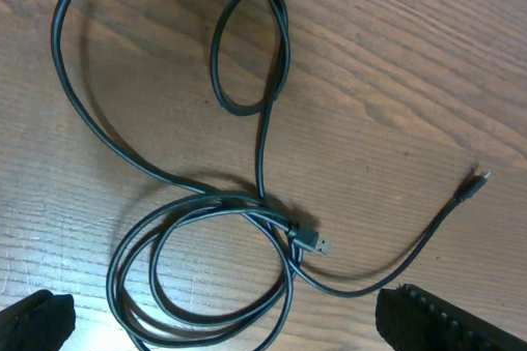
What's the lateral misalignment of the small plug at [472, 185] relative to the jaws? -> Right: 21.4 cm
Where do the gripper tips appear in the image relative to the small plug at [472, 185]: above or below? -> Below
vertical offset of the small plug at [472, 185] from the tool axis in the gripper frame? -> Down: 5.3 cm
